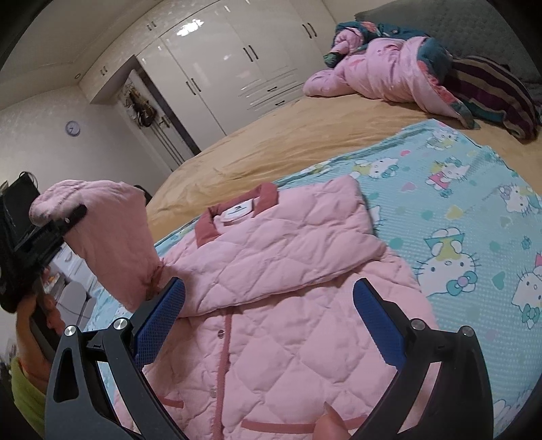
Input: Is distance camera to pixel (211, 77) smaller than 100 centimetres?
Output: No.
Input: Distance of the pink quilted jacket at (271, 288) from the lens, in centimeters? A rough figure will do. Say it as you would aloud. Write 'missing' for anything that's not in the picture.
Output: Twenty-seven centimetres.
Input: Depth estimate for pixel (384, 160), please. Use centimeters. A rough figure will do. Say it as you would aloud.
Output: Forty-two centimetres.
